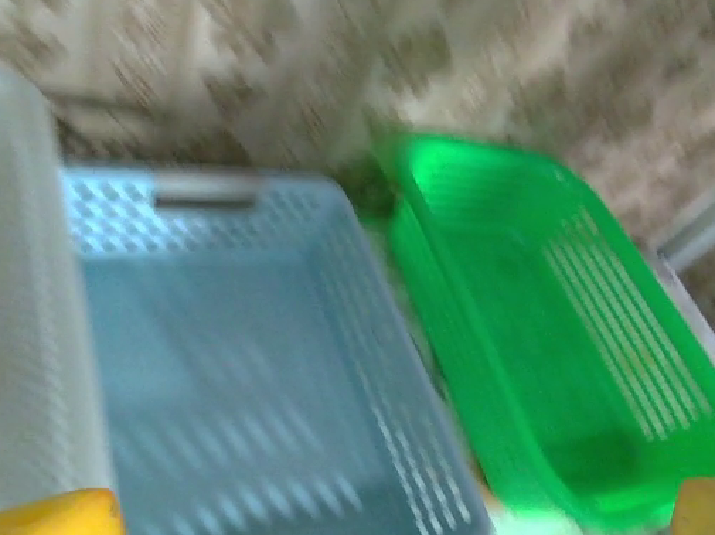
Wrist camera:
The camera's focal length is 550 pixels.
### To protect a centred gripper from the wallpaper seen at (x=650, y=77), on which side should a bumper pad go, left or right?
Right.

### To look directly at the wallpaper, should a person facing the camera head-on turn left or right?
Left.

